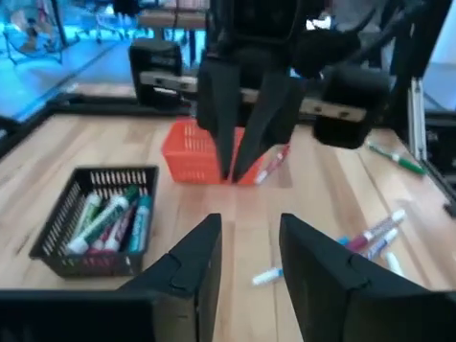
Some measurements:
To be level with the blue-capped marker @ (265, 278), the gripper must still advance 18.0 cm.
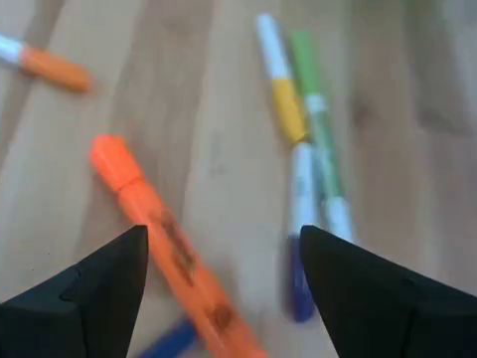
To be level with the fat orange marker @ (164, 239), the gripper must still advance 2.4 cm.
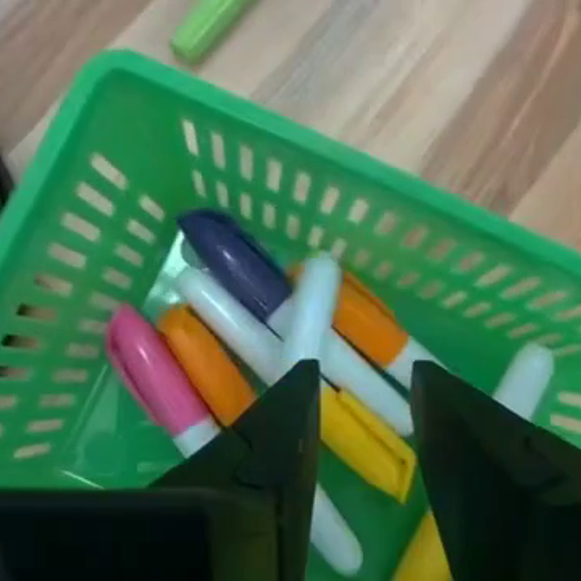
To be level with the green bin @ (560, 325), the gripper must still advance 2.3 cm.
